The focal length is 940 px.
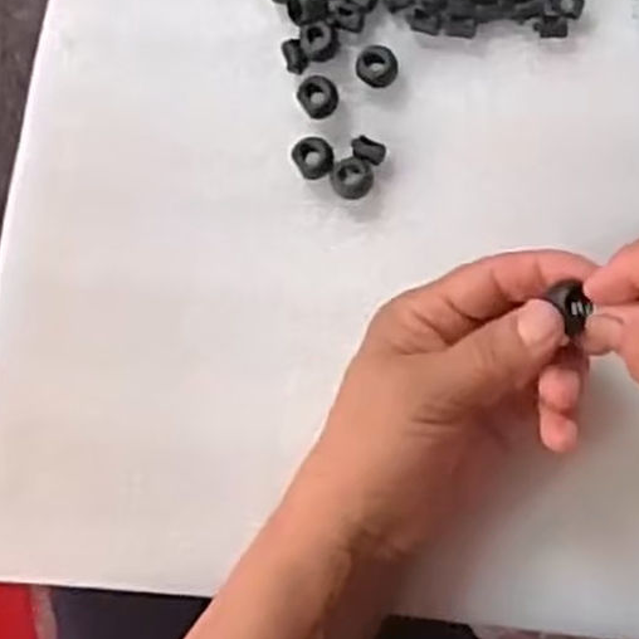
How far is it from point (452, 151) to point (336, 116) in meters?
0.052

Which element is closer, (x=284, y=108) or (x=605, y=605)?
(x=605, y=605)

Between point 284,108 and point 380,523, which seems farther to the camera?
point 284,108

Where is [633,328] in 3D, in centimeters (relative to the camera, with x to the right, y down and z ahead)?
(9.9, 0.3, 28.7)

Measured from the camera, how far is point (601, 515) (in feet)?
1.215

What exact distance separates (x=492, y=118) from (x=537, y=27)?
0.044 meters

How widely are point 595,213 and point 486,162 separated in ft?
0.167

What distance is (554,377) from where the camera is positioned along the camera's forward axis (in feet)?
1.043

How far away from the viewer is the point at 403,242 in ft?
1.290

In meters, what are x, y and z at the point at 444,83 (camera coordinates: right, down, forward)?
(0.054, -0.102, 0.397)

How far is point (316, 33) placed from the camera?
1.318ft

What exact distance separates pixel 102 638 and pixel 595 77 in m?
0.348

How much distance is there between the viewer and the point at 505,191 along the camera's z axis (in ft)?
1.277

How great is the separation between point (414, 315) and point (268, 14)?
0.160m

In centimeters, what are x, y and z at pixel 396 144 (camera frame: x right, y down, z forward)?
(3.4, -7.5, 39.9)

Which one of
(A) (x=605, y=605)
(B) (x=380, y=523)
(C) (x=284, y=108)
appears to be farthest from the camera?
(C) (x=284, y=108)

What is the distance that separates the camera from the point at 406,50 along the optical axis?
400 mm

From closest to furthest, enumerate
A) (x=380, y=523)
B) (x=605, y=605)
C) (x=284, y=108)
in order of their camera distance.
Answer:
1. (x=380, y=523)
2. (x=605, y=605)
3. (x=284, y=108)

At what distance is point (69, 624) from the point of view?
0.476 metres

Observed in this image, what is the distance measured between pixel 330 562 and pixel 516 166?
0.579 feet

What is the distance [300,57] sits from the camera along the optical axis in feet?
1.327

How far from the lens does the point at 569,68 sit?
0.386 m
